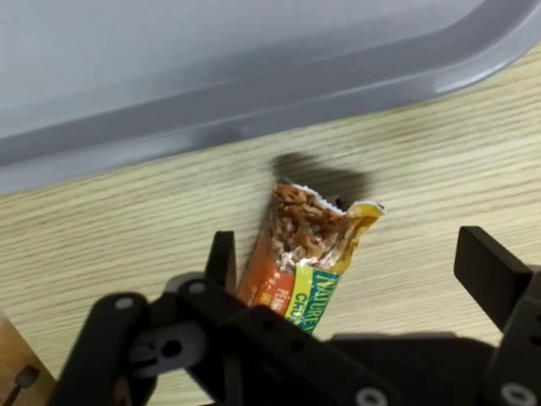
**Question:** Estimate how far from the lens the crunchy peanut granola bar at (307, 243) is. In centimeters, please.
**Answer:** 17.4 cm

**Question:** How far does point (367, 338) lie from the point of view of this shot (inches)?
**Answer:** 3.9 in

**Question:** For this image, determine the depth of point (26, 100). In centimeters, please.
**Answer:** 16.8 cm

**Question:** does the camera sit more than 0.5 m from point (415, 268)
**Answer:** no

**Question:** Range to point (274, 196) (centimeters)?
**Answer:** 18.0 cm

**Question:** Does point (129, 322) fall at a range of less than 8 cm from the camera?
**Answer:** no

